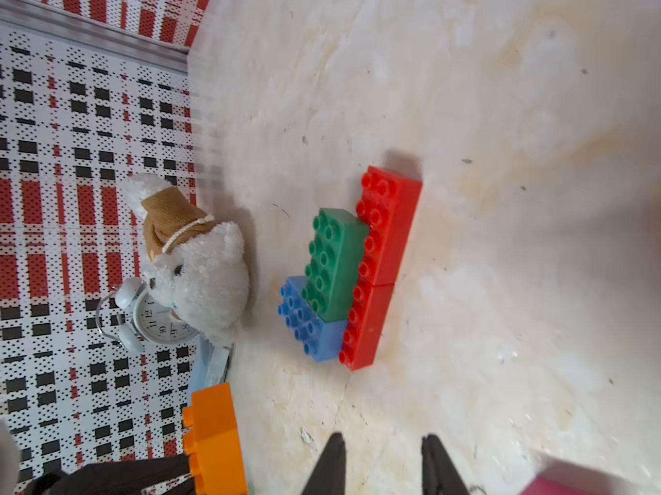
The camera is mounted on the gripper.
Query: Tell me how the hand must move, in its own frame, to be at the green brick at x=341, y=233. [mm]
Result: 22mm left, 18mm up, 123mm forward
Query: i need the depth for the blue brick at x=319, y=334
[mm]
Result: Approximately 221mm
Query: Is the blue brick at x=319, y=334 on the gripper's right or left side?
Result: Left
